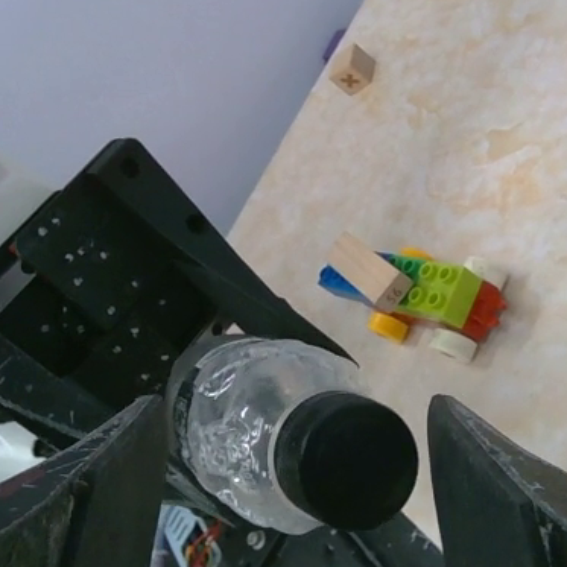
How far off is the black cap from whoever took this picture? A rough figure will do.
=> 6 in
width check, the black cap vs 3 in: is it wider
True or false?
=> false
